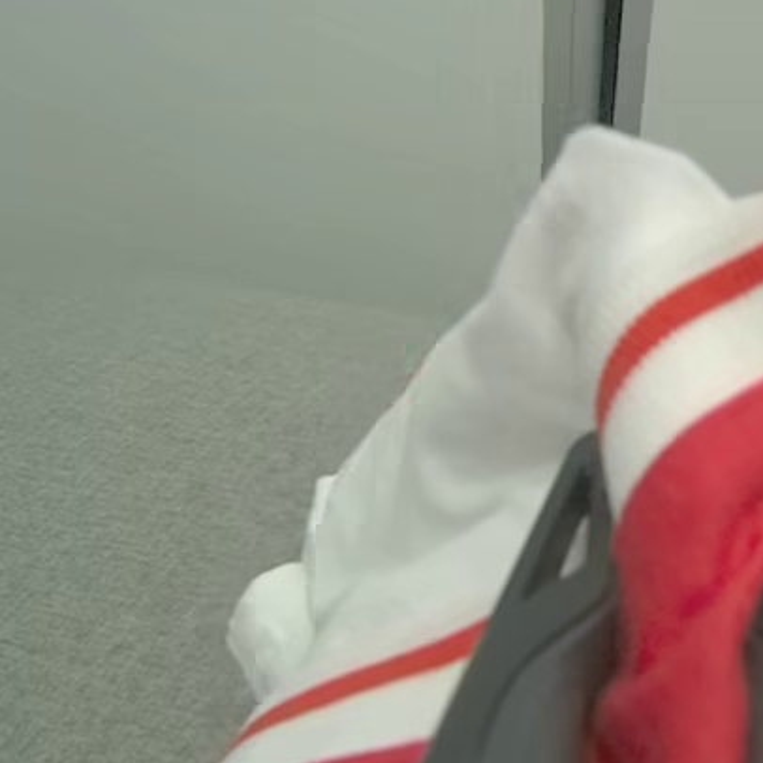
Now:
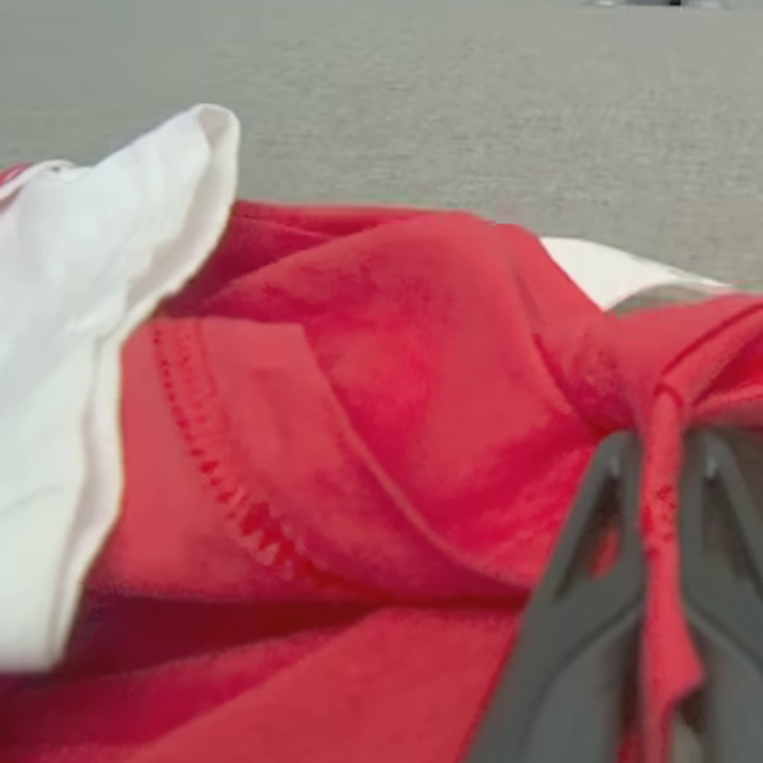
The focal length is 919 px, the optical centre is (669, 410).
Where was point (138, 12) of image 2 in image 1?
[87, 296]
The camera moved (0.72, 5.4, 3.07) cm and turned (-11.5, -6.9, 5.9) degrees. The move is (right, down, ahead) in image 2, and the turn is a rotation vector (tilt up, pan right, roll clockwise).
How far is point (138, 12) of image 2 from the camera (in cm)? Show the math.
Match in image 1: (87, 296)
Lens distortion: too large to triangulate
Depth ~ 34.8 cm
